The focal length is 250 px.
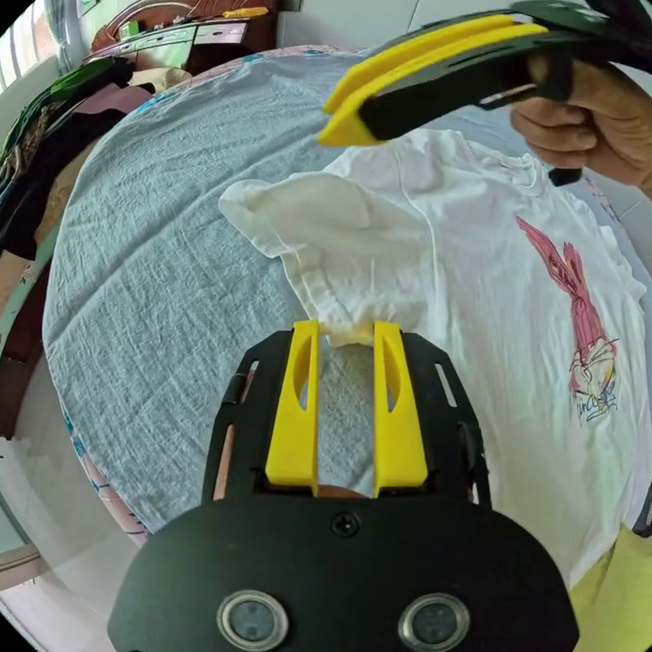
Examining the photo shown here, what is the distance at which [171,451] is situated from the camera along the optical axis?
0.187m

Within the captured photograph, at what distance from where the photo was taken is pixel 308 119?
353 mm

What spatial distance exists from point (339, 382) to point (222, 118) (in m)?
0.482

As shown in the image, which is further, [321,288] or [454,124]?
[454,124]

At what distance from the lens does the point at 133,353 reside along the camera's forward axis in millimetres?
210

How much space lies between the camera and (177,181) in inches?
11.10

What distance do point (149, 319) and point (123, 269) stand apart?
3.18 inches

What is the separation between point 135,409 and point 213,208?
238 millimetres

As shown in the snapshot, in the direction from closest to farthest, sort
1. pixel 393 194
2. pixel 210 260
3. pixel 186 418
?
pixel 186 418
pixel 210 260
pixel 393 194

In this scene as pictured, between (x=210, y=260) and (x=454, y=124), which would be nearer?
(x=210, y=260)

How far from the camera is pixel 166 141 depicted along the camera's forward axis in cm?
31.0

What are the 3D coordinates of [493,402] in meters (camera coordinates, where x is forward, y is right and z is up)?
(0.230, 0.183, -0.085)

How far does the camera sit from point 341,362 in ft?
0.758

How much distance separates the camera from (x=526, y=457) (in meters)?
0.212

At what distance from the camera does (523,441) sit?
8.61 inches

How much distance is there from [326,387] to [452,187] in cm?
35.6

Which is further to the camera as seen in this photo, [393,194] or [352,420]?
[393,194]

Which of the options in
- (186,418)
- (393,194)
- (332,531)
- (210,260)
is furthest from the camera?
(393,194)

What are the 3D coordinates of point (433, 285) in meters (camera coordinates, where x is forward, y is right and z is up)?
(0.263, 0.119, 0.046)

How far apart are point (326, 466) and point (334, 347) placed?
109mm

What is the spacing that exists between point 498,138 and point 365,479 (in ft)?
2.624

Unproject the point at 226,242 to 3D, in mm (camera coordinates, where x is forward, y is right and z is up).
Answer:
(260, -111, 93)

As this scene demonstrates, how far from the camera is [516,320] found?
0.874ft
